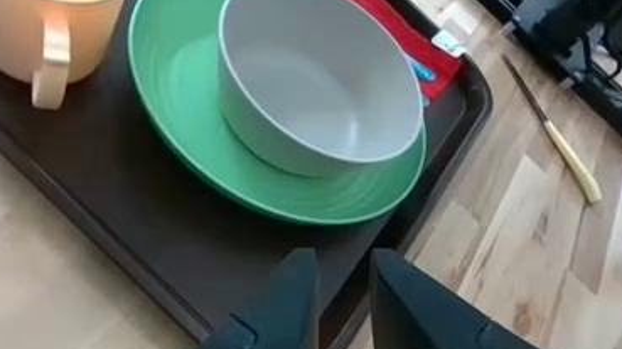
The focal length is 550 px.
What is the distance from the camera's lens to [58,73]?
0.297 m

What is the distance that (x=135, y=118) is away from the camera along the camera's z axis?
1.266 feet

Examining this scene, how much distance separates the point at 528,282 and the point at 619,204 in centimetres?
23.6

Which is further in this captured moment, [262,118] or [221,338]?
[262,118]

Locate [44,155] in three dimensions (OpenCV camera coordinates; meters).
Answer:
(-0.167, -0.012, 0.338)

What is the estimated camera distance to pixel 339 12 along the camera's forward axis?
45.4 centimetres

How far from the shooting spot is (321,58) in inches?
18.65

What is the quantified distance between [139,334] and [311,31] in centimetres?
27.9

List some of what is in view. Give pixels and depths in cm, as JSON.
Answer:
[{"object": "tray", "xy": [95, 196], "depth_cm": 34.1}]

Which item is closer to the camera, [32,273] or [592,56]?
[32,273]

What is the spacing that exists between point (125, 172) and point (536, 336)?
367 mm

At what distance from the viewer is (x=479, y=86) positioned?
60.1 centimetres

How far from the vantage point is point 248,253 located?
0.374 meters

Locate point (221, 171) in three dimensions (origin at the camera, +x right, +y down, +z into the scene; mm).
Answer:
(-64, -2, 388)

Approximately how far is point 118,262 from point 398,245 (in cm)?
21.1

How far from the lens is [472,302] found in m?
0.458

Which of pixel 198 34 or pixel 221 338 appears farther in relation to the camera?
pixel 198 34

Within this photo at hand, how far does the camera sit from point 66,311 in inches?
11.87
